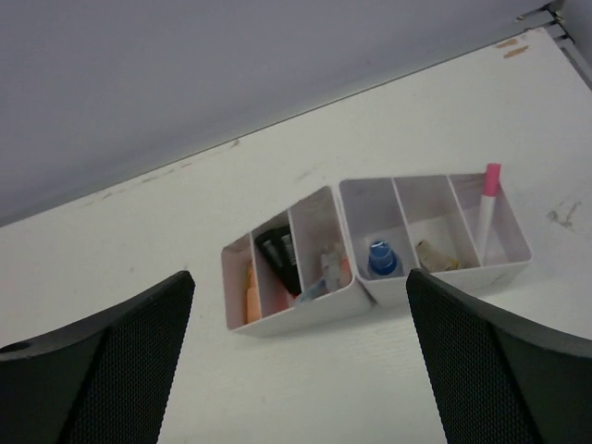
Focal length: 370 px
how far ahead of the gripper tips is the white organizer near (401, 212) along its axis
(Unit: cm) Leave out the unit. 12.8
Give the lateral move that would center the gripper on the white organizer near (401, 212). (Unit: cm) 8.6 right
